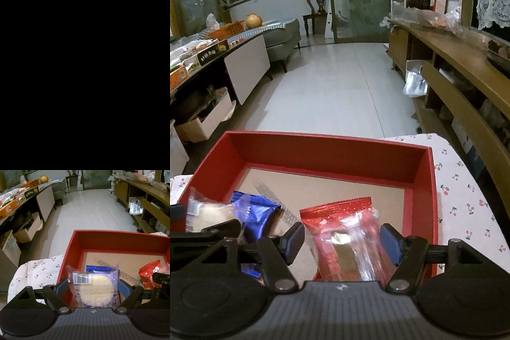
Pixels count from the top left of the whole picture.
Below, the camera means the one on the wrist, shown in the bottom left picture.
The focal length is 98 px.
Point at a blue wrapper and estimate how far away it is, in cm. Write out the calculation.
Pixel: (100, 268)
Endpoints: (86, 269), (112, 270)
Span in the image = sqrt((112 - 86)**2 + (270 - 269)**2) = 26 px
Real span ~ 6.0 cm
Distance from the camera = focal length * real span / span in the image = 98 * 6.0 / 26 = 22.6 cm
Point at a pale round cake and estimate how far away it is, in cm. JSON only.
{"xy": [93, 290], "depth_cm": 11.9}
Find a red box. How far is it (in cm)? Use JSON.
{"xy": [125, 238], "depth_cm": 23.8}
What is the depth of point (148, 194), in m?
0.50
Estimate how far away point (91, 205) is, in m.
1.21
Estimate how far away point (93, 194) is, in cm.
158.9
